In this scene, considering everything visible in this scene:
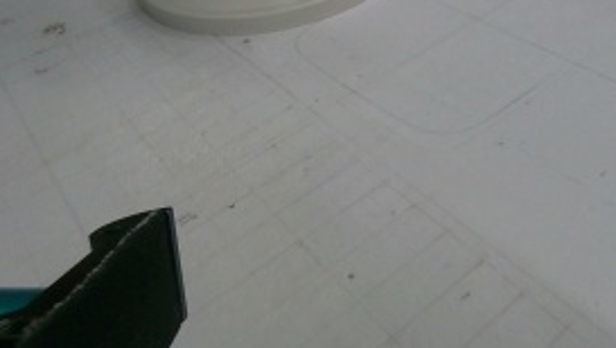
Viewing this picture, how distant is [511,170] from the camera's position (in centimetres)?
21.2

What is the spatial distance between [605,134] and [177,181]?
0.206m

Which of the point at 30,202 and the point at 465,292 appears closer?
the point at 465,292

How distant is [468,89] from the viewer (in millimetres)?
257

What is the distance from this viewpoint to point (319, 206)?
21.8 centimetres

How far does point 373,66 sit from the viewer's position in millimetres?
286

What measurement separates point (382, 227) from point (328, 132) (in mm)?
69

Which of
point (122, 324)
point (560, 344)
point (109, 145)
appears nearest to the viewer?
point (122, 324)

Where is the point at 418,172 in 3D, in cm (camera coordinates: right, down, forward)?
(5.1, 0.0, 22.2)

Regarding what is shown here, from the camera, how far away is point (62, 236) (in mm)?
236

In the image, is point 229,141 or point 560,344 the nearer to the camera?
point 560,344

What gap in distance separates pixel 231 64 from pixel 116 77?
74 mm

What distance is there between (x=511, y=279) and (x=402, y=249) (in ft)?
0.142

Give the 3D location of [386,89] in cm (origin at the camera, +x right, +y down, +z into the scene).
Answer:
(4.4, -4.6, 26.9)

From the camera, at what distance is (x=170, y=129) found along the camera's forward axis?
0.909 feet

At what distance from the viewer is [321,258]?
0.199 metres

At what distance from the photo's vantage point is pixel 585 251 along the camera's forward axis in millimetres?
177

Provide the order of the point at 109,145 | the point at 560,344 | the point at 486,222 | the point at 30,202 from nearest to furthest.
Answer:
1. the point at 560,344
2. the point at 486,222
3. the point at 30,202
4. the point at 109,145

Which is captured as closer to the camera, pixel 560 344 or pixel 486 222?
pixel 560 344

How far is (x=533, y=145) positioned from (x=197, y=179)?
161 millimetres

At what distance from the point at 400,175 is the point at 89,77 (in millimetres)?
218

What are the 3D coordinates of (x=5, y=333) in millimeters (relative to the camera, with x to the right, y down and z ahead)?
(-33, 18, 57)

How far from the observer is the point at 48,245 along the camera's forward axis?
0.234 m
